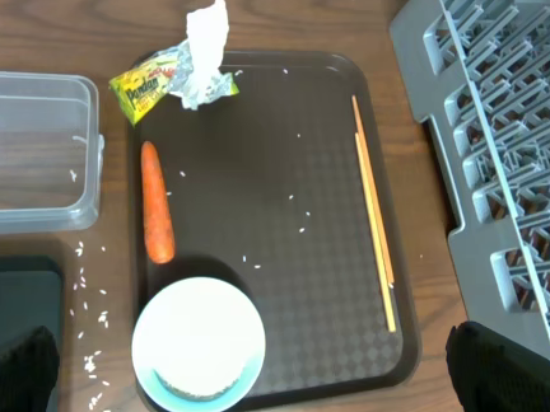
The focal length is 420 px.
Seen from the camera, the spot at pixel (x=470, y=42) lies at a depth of 58.6 cm.
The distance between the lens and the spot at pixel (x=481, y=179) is 47.2 cm.
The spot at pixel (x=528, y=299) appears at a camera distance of 42.3 cm.
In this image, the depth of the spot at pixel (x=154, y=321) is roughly 38.0 cm.
